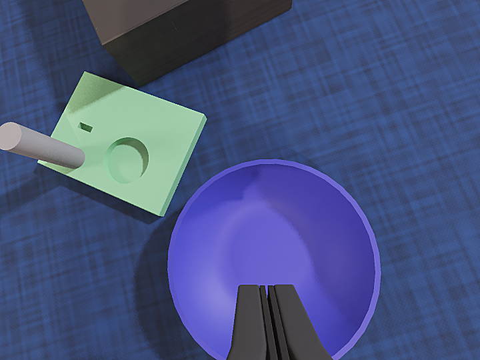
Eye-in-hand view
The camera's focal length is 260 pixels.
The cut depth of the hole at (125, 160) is 0.006 metres.
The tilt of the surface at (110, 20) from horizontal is 0 degrees.
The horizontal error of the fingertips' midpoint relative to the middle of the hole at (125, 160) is 0.126 metres.
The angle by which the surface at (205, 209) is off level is 53 degrees.
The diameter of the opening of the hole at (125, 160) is 0.036 metres.
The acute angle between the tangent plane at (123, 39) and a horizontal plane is 90 degrees.
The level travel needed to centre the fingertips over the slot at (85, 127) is 0.170 metres.
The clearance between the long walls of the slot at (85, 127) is 0.005 metres.
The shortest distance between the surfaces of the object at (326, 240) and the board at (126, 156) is 0.028 metres.
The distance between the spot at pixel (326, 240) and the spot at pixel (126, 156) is 0.158 metres.
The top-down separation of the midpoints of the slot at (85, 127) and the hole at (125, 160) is 0.044 metres.
